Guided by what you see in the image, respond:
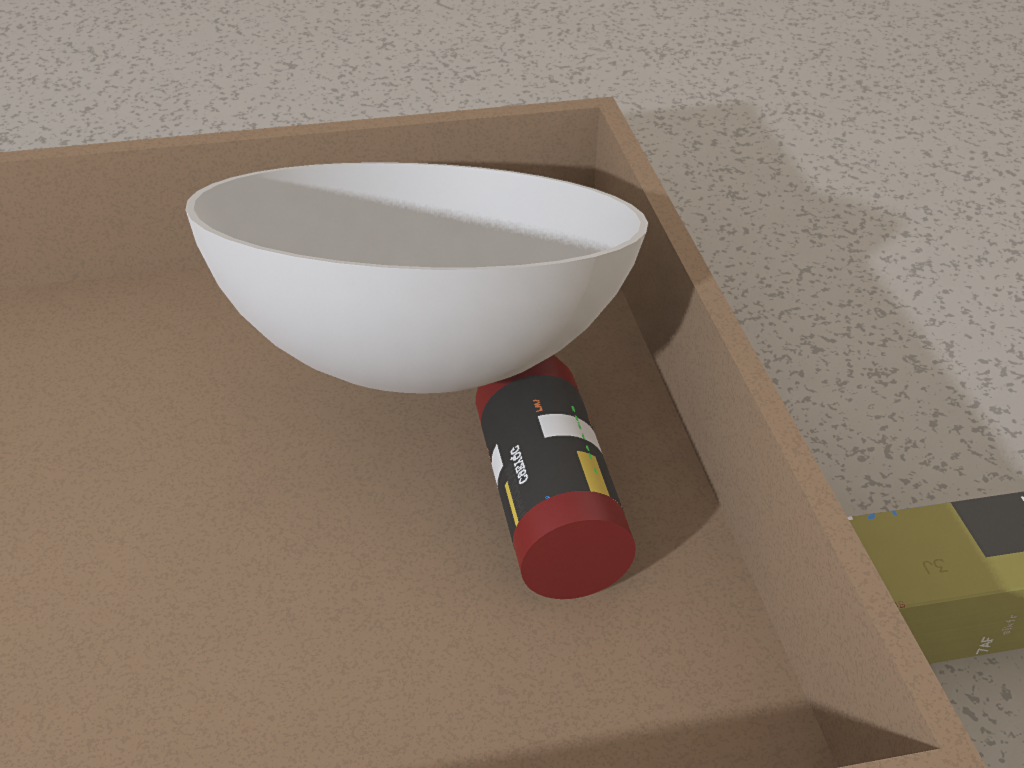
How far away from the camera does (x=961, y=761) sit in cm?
33.4

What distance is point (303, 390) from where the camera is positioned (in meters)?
0.558

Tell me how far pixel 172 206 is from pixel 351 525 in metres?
0.213

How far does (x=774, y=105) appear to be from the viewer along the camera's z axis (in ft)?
2.547

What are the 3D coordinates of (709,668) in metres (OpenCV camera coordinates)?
(0.073, 0.105, 0.443)

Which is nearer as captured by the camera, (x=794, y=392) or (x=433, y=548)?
(x=433, y=548)

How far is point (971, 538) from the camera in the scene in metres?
0.444

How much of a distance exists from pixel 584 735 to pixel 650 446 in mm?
151

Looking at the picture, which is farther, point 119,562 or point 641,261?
point 641,261

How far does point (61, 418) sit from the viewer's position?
0.543 m

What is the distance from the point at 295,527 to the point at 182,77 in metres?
0.424

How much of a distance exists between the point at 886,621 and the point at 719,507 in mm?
138

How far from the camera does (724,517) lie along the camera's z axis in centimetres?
50.0

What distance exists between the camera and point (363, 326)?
41.3 cm

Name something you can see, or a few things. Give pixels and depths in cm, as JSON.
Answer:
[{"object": "bottle", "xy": [554, 483], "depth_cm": 45.3}]

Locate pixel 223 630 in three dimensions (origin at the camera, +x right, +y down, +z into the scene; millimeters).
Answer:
(-110, 94, 455)

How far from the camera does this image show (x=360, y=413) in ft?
1.794

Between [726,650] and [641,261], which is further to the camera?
[641,261]
